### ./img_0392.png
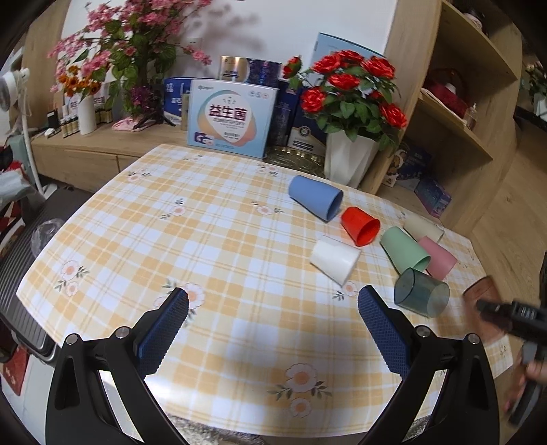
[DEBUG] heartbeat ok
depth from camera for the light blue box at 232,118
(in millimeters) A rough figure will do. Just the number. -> 589
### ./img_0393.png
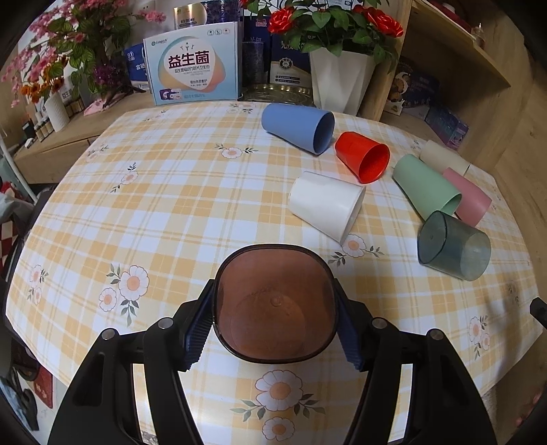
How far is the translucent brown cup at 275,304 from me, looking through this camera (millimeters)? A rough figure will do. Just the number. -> 91
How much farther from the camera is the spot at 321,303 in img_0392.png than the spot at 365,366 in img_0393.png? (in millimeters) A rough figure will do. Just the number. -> 229
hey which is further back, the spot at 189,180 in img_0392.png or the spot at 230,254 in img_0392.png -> spot at 189,180 in img_0392.png
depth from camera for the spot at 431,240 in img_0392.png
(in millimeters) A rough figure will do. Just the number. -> 387
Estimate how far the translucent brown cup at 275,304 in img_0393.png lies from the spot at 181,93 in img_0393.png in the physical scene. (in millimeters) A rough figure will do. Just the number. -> 636
